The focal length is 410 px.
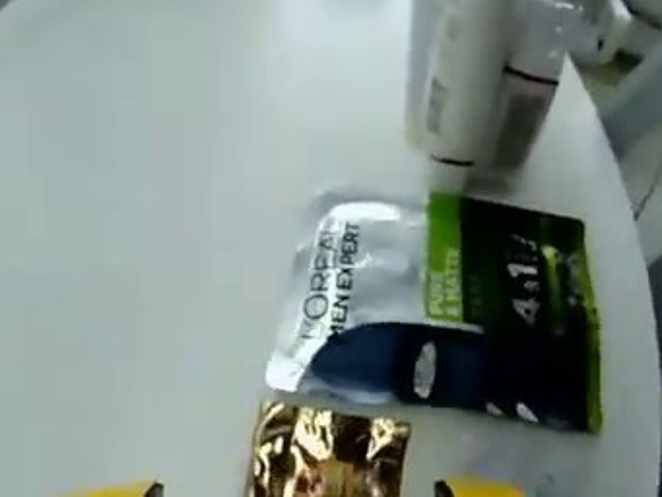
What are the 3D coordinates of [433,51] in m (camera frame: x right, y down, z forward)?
(0.045, -0.086, 0.160)

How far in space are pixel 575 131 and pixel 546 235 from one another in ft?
0.387

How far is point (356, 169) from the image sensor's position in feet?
0.770

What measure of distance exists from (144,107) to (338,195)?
17.9 cm

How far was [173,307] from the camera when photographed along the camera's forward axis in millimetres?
190

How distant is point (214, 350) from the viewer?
178mm

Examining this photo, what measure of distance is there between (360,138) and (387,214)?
6.2 centimetres

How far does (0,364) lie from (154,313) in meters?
0.107

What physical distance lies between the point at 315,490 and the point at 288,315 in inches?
3.09

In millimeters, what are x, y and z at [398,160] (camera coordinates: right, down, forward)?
(41, -53, 239)

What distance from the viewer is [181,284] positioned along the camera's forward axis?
197mm

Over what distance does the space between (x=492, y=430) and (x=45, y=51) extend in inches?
23.75

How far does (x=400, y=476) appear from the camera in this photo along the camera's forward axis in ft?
0.479

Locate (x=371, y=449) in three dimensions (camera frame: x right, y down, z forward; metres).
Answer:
(0.018, 0.081, 0.152)

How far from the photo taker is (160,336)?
18.2 cm

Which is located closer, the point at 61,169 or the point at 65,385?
the point at 65,385

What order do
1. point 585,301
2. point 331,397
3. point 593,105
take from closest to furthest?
point 331,397 < point 585,301 < point 593,105

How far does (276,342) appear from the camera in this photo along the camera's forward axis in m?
0.179

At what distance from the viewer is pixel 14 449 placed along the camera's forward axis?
0.147 meters

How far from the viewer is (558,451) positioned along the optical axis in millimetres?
147

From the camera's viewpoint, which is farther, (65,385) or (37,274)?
(37,274)

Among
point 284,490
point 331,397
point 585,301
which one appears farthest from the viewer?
point 585,301

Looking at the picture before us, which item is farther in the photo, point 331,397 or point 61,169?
point 61,169
